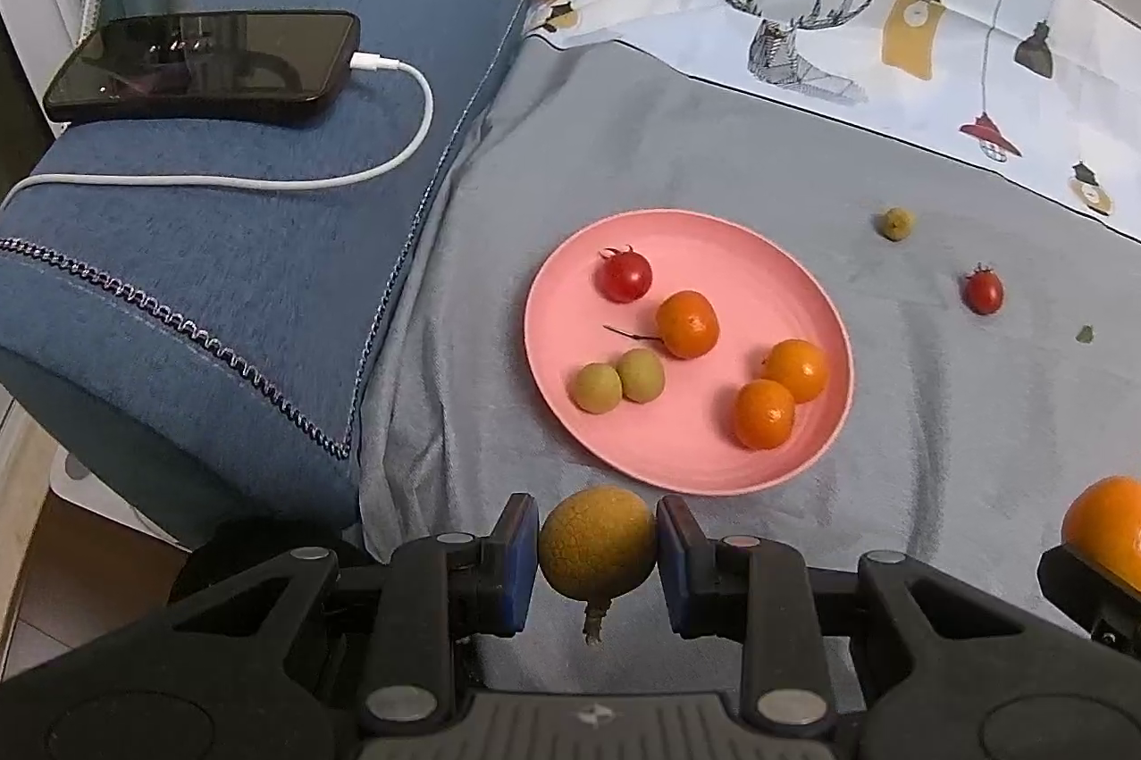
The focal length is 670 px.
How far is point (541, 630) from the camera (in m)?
0.313
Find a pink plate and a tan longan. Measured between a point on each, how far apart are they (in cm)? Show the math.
Pink plate: pixel (565, 280), depth ≈ 40.9 cm
Tan longan: pixel (596, 544), depth ≈ 12.9 cm
Gap in the image plane ≈ 8.4 cm
Depth gap = 40.9 − 12.9 = 28.0 cm
Total distance = √(gap in the image plane² + depth gap²) = √(8.4² + 28.0²) = 29.2 cm
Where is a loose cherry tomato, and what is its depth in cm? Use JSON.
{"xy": [982, 291], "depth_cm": 45.7}
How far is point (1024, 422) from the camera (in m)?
0.408
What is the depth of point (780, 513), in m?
0.354
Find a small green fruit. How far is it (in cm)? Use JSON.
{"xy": [895, 222], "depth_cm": 49.1}
